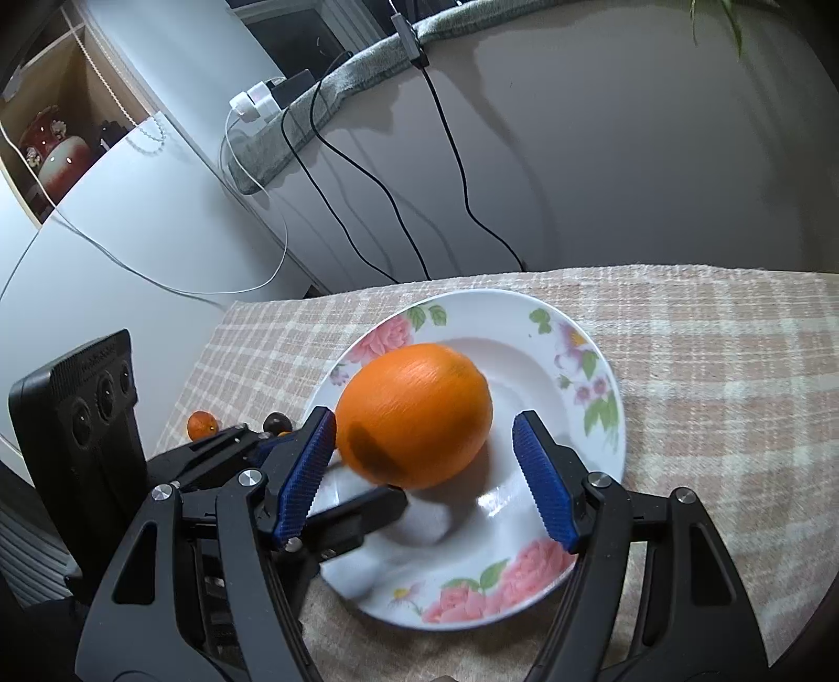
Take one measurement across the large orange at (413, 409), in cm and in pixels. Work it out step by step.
True span ≈ 6.1 cm
Opposite edges: (410, 345), (417, 488)
Apparent span = √((417 − 410)² + (488 − 345)²) = 143 px
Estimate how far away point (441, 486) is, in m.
0.15
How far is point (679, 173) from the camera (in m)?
0.23
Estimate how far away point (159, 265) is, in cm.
39.6
